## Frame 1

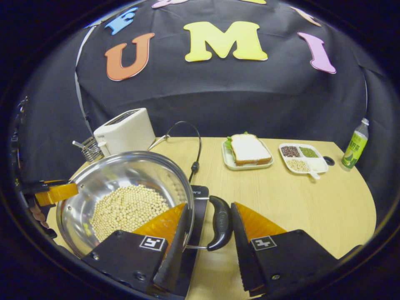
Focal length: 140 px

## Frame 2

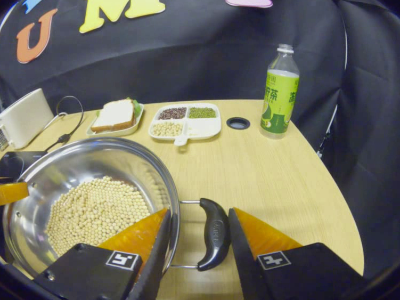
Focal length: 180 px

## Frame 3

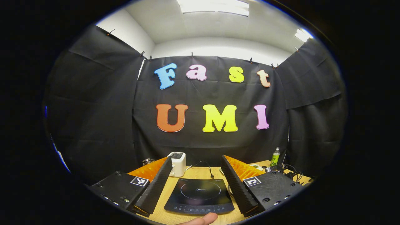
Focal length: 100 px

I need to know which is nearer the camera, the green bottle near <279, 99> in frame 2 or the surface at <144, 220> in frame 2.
surface at <144, 220> in frame 2

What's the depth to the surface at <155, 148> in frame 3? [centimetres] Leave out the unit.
83.4

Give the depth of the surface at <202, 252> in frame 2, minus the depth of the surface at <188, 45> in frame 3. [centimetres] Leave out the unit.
-124.2

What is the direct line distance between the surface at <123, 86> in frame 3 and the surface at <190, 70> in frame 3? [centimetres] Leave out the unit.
75.0

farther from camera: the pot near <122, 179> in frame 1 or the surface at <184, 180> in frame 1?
pot near <122, 179> in frame 1

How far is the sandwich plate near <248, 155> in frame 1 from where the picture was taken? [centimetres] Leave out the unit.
35.3

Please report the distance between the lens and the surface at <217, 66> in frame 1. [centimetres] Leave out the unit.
46.7

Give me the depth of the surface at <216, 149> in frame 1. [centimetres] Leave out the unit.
45.0

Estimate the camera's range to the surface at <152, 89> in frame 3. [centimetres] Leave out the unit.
95.6

